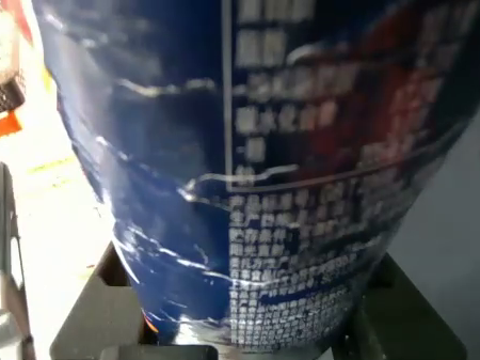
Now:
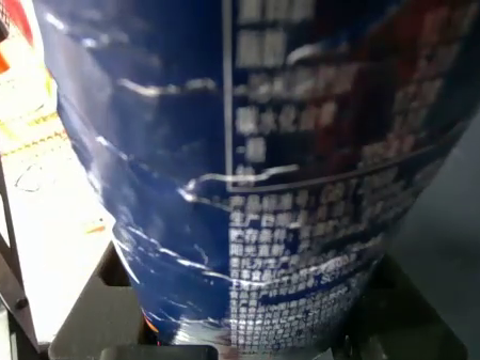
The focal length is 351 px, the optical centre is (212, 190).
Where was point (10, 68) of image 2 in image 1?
[22, 129]
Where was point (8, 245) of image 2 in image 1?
[18, 288]
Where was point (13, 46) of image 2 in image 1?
[28, 111]
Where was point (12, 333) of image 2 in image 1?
out of view
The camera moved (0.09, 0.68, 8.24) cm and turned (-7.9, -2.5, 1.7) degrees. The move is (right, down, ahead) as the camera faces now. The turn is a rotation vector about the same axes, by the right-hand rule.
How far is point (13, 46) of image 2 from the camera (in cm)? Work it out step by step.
In image 1: (28, 111)
Lens distortion: small
Without the rotation = (28, 111) rotated by (7.9, 2.5, -1.7) degrees = (37, 66)
Disparity in x = 37 − 13 = 24 px
Pixels from centre = 37 − 212 = -175 px
Depth = (focal length × move right − pixels from centre × move ahead) / disparity = (351 × 0.09 − (-175) × 8.24) / 24 = (31.59 − (-1442)) / 24 = 1473.59 / 24 = 61.4 cm
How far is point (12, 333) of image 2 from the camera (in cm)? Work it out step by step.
In image 1: out of view, so can't triangulate
Estimated depth ≈ 31.0 cm
